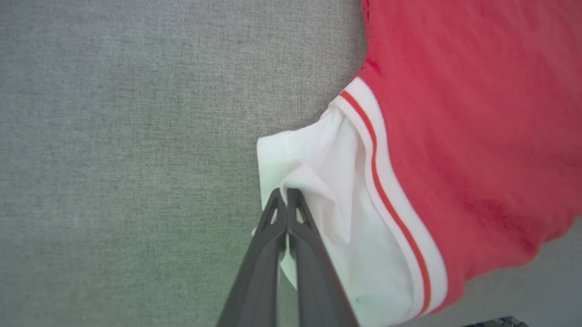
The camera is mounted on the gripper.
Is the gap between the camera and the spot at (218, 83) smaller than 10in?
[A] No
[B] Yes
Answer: B
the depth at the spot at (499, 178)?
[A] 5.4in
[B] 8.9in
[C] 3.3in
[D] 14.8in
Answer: A
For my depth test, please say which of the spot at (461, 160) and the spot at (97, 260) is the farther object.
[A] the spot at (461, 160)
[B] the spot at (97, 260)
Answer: A
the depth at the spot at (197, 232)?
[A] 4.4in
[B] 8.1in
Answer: A
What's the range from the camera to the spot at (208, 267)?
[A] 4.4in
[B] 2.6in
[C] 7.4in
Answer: A
